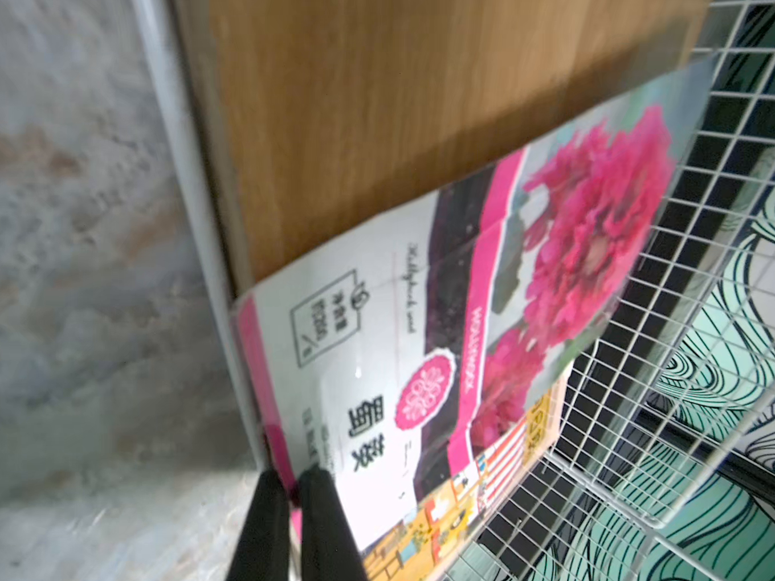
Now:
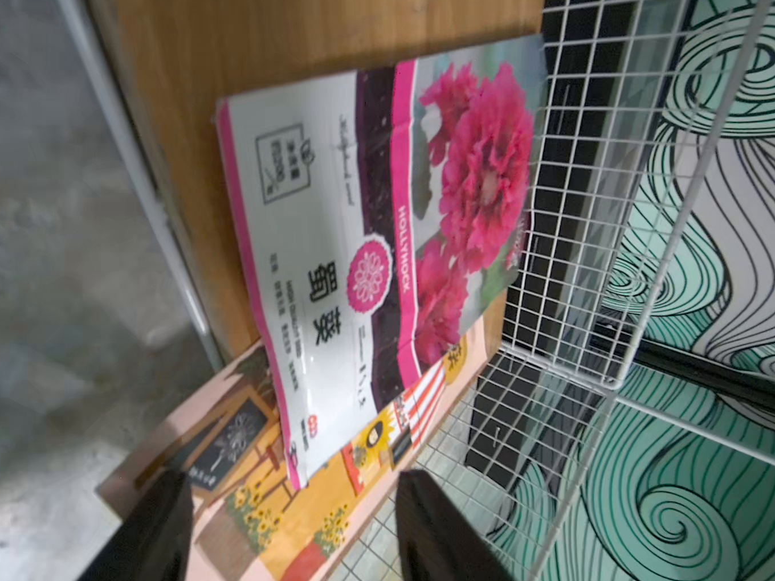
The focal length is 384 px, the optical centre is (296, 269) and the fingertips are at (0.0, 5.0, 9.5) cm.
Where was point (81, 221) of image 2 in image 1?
[193, 443]
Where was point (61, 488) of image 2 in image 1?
out of view
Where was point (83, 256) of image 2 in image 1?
[189, 468]
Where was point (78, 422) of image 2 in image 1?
out of view
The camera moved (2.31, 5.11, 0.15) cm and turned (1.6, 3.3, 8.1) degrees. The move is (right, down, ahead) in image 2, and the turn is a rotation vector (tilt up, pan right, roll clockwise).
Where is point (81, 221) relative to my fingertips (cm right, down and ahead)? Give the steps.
In image 1: (193, 443)
Lens distortion: small
Without the rotation = (193, 443) rotated by (-1.6, -3.3, -8.1) degrees = (195, 474)
Disparity in y = 474 − 221 = 253 px
Pixels from centre = 474 − 269 = 205 px
Depth = (focal length × move down − pixels from centre × move ahead) / disparity = (384 × 5.11 − 205 × 0.15) / 253 = (1962.24 − 30.75) / 253 = 1931.49 / 253 = 7.6 cm
Right of the camera = (x − centre x) × depth / focal length = (81 − 296) × 7.6 / 384 = -4.3 cm
Down from the camera = (y − centre y) × depth / focal length = (221 − 269) × 7.6 / 384 = -0.9 cm
From the fingertips = (right, down, depth) − fingertips = (-4.3, -0.9, 7.6) − (0.0, 5.0, 9.5) = (-4.3, -5.9, -1.9) cm
Between the fingers? no
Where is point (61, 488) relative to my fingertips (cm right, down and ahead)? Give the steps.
In image 1: out of view, so can't triangulate
Depth ≈ 9.4 cm
Right of the camera ≈ -5.7 cm
Down from the camera ≈ 5.0 cm
From the fingertips = (right, down, depth) − fingertips = (-5.7, 5.0, 9.4) − (0.0, 5.0, 9.5) = (-5.7, 0.0, -0.1) cm
Between the fingers? no
